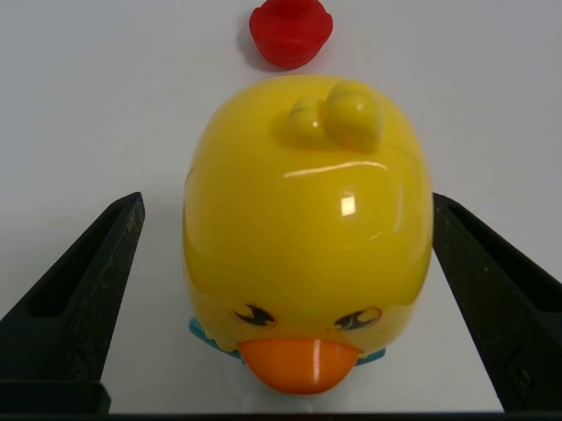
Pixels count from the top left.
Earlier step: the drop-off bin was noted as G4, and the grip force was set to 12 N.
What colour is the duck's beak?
Orange
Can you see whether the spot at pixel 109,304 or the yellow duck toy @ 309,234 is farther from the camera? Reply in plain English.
The spot at pixel 109,304, by depth.
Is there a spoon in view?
No, there is no spoon in view.
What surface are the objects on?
A plain, pale grey surface
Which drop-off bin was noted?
Bin G4
